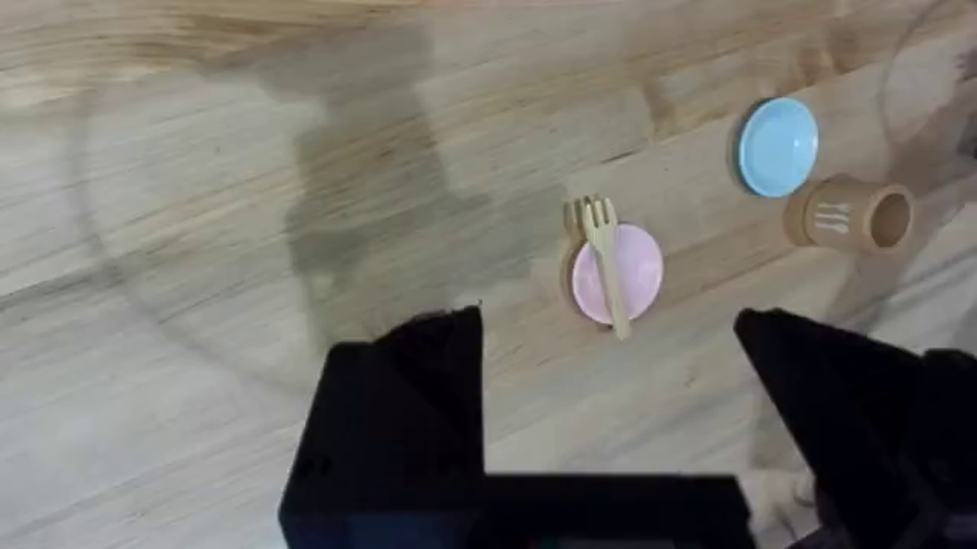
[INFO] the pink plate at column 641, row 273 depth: 44.4 cm
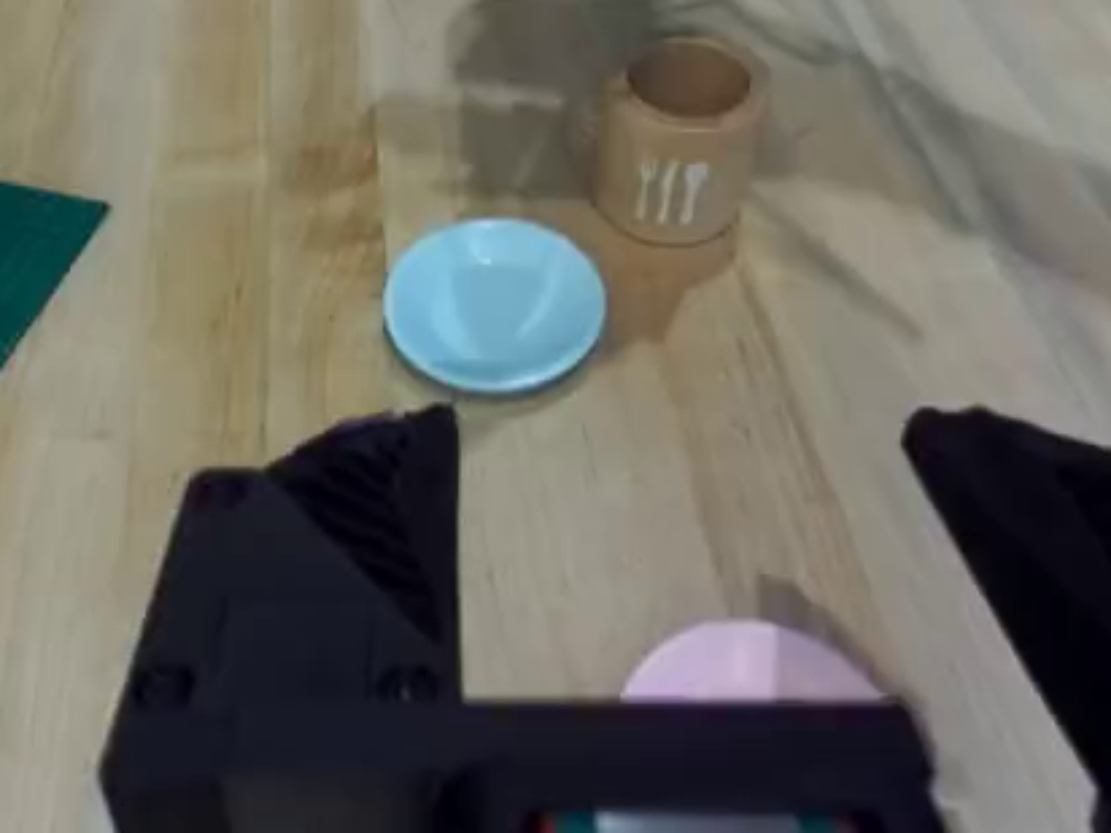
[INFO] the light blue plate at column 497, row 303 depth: 36.0 cm
